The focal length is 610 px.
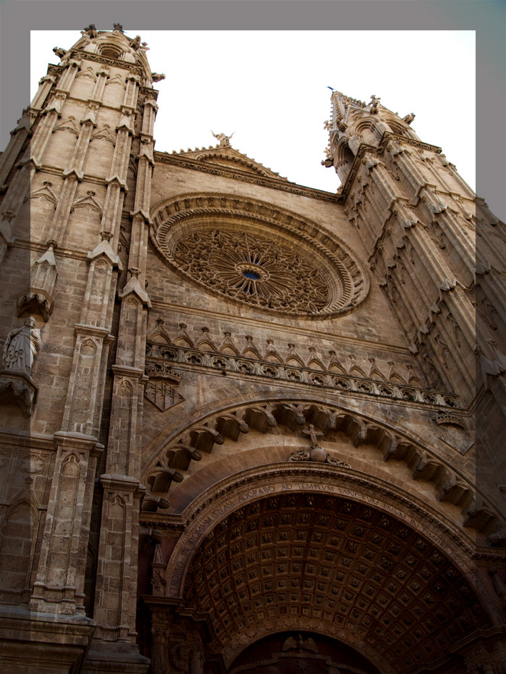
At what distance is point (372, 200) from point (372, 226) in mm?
906

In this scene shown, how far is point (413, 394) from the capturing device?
1233 centimetres

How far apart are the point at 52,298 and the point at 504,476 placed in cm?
814

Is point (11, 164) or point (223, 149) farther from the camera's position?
point (223, 149)

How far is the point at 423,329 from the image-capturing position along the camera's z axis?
14562mm

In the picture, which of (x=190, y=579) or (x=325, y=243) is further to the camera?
(x=325, y=243)

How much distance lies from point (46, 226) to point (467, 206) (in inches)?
458

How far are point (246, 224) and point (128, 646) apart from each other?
47.7 ft

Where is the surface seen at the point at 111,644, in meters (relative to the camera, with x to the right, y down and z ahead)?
(-1.32, 2.87, 5.72)

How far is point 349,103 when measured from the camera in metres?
26.0

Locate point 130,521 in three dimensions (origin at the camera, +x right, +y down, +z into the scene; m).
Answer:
(-1.36, 2.05, 6.78)

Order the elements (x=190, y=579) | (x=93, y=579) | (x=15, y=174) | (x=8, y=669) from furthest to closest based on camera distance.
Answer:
(x=15, y=174) → (x=190, y=579) → (x=93, y=579) → (x=8, y=669)

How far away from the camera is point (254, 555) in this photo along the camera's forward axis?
974cm

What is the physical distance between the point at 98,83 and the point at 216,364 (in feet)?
33.9

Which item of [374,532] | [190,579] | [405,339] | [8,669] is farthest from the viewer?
[405,339]

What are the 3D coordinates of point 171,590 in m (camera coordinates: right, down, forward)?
(-0.99, 3.10, 7.46)

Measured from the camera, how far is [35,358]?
7.96 meters

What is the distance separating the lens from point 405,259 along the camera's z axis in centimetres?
1631

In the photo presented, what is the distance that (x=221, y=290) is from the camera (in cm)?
1512

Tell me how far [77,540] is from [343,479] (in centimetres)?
494

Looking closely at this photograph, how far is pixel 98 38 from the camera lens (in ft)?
71.2

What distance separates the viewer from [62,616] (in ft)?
17.7

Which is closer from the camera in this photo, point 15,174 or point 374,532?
point 374,532
